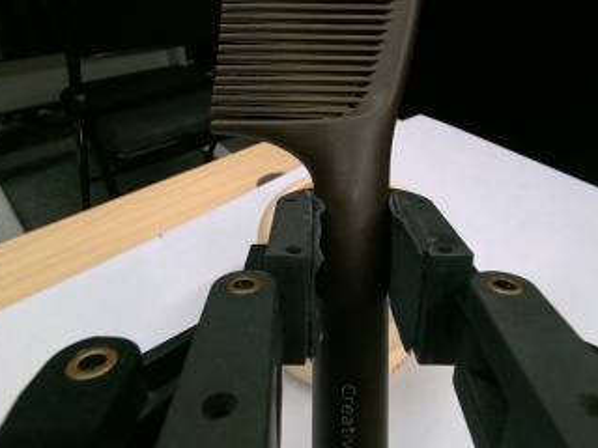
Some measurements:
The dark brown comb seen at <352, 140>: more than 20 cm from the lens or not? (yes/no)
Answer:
No.
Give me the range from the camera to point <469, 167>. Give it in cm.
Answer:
Roughly 46.0 cm.
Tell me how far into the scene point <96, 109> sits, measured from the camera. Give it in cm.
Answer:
Roughly 98.8 cm.
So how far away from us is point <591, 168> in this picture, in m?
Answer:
Roughly 0.932 m.
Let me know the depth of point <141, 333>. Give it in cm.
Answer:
Roughly 26.9 cm.
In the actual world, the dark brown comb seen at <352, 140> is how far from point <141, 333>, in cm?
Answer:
Roughly 22.6 cm.
